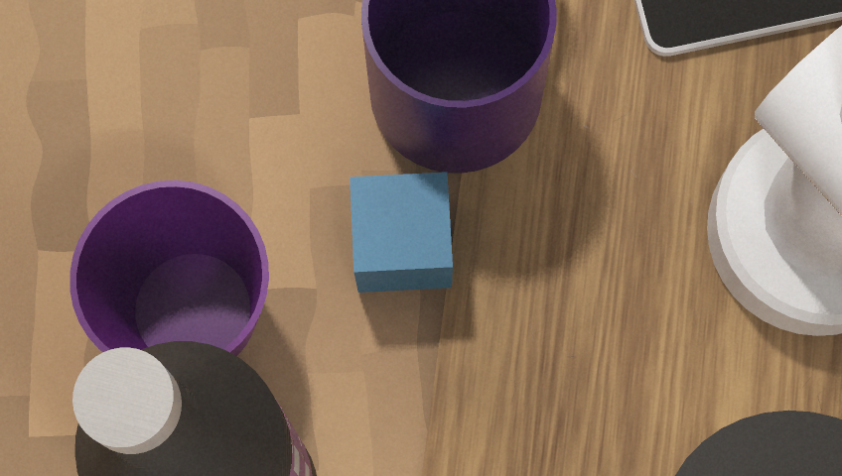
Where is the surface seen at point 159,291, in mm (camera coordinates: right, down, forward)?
(-126, 25, 818)

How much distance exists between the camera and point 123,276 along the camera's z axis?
0.80m

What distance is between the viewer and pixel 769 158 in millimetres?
797

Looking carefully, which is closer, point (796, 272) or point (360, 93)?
point (796, 272)

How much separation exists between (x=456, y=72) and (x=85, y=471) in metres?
0.32

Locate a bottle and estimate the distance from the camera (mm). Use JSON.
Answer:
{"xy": [181, 418], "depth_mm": 529}

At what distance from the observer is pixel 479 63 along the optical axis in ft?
2.76

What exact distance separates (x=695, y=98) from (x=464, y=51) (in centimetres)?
11.6

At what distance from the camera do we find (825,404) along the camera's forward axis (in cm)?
80.4

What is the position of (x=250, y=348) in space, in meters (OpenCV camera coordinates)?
(-0.081, 0.053, 0.815)

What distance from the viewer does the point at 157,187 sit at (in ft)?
2.47

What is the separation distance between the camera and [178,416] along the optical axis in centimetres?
51.9

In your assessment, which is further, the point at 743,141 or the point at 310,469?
the point at 743,141

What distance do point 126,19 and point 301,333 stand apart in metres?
0.18

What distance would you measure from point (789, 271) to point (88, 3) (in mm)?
370

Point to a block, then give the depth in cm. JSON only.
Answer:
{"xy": [401, 232], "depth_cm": 77.9}

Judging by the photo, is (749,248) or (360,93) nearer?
(749,248)

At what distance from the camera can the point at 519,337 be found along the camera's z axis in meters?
0.81

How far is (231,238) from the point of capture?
785mm
